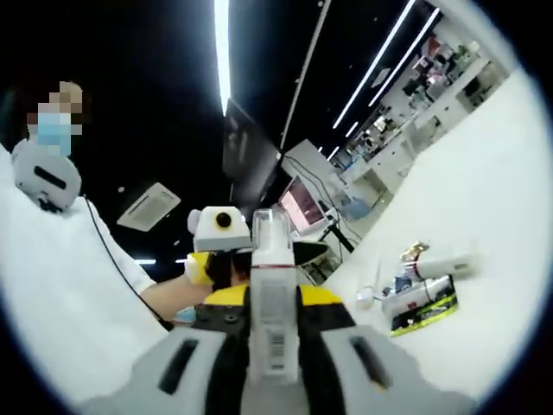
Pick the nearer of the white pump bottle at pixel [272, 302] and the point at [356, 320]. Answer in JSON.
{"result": "white pump bottle at pixel [272, 302]"}
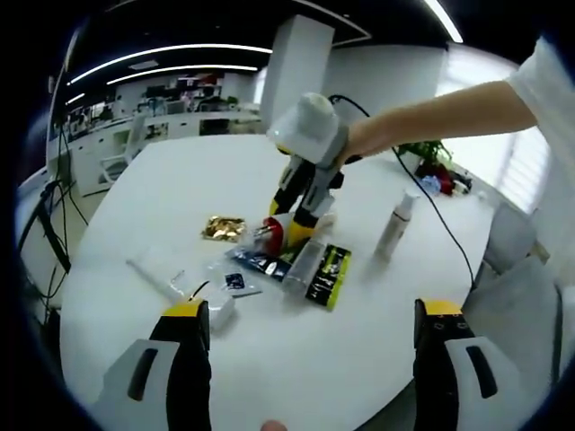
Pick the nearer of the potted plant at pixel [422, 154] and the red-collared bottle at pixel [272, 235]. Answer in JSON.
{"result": "red-collared bottle"}
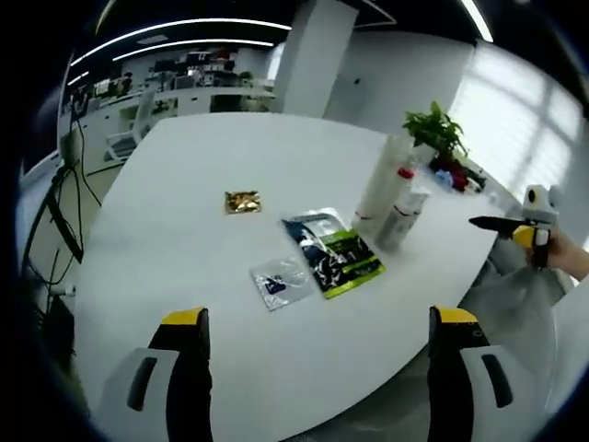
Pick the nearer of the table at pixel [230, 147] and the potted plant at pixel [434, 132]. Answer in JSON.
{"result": "table"}
